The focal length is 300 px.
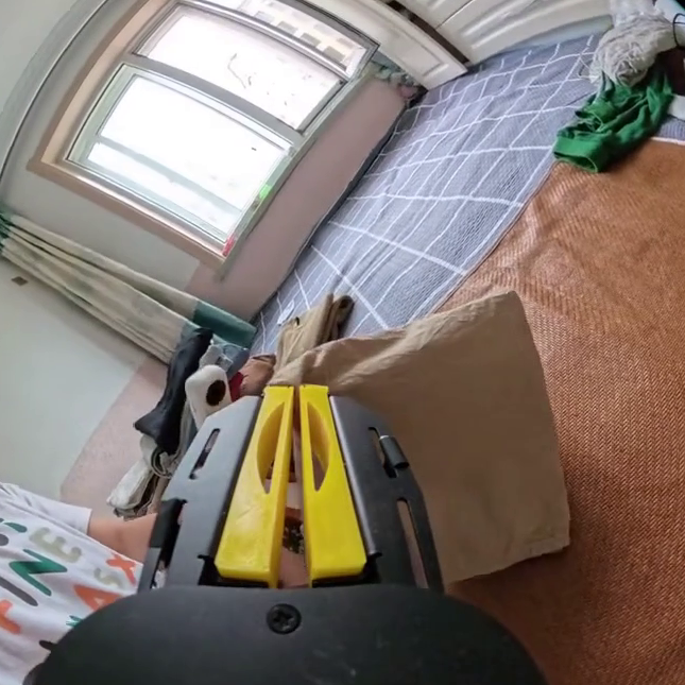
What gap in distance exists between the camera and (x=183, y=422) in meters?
0.716

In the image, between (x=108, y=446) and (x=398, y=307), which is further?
(x=108, y=446)

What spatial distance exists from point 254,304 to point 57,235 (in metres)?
1.934

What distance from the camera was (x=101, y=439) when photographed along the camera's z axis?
134.4cm

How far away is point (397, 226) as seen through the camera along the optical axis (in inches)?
49.08

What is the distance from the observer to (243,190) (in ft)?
8.562

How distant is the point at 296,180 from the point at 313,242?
1.769 feet

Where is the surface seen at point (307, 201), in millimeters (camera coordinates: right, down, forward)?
(-259, -1157, 2325)

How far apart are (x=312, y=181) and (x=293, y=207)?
10.61 inches

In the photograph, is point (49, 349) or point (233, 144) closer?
point (49, 349)

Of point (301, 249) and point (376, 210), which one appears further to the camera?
point (301, 249)

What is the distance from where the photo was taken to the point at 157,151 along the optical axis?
2.259m

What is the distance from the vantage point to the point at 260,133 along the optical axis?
242.0 cm

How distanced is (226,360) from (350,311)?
50.2cm

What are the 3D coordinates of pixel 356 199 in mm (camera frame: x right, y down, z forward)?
(116, -1037, 2074)

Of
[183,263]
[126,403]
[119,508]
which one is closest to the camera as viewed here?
[119,508]

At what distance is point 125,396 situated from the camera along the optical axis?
1.766 metres

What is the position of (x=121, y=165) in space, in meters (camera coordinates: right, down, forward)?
(-2.044, -1.849, 2.177)

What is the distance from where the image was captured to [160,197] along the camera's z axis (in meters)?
2.413

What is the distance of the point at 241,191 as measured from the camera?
260.9 centimetres

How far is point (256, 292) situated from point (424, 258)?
1.882m

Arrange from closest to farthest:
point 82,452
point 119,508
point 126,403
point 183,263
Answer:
1. point 119,508
2. point 82,452
3. point 126,403
4. point 183,263

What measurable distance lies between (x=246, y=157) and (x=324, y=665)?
3.188m
